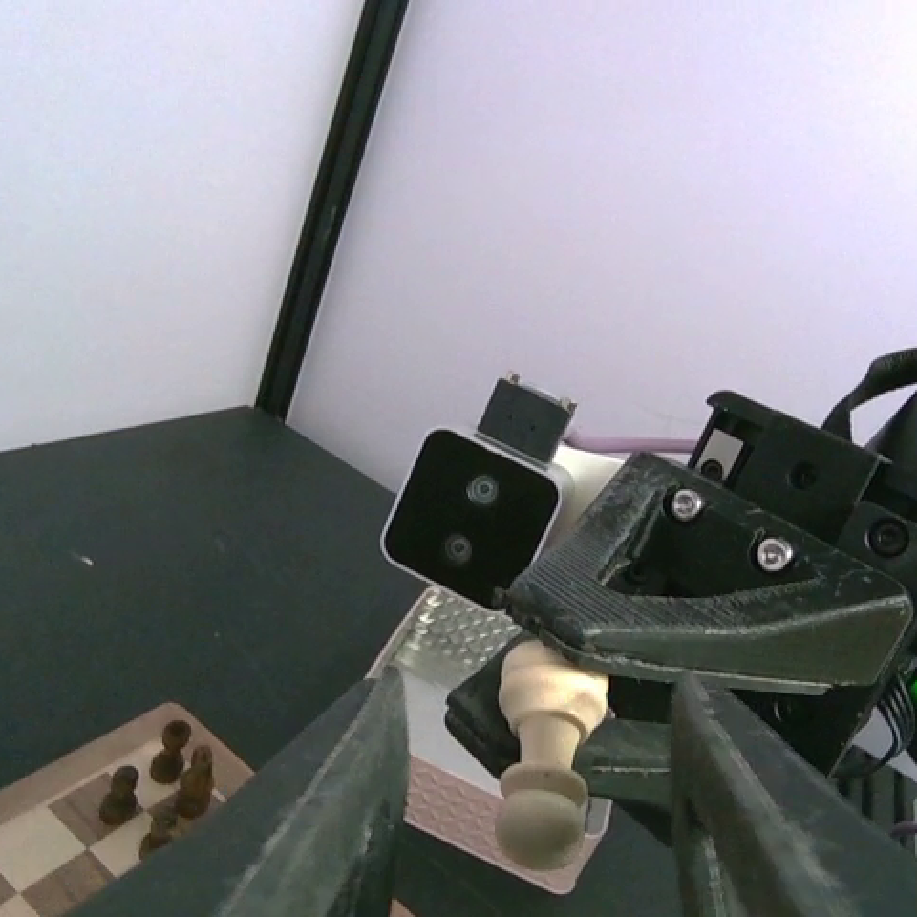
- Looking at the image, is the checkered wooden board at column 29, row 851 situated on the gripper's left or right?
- left
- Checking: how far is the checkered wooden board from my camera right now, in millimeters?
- 329 millimeters
